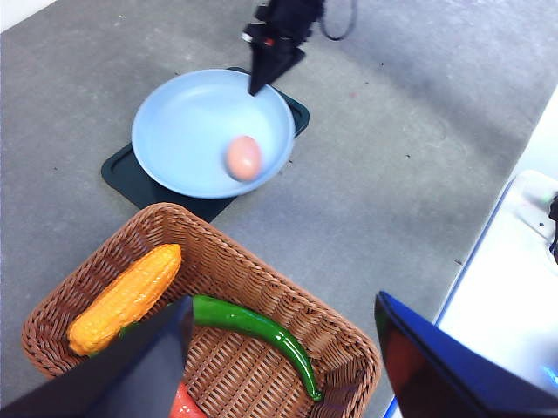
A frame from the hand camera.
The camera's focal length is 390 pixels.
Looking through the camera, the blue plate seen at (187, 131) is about 0.576m away.
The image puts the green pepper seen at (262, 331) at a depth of 0.402m.
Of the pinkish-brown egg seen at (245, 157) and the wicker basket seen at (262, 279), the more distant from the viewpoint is the pinkish-brown egg.
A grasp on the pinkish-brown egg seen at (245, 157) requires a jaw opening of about 0.049m.
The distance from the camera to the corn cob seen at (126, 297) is 0.394m.
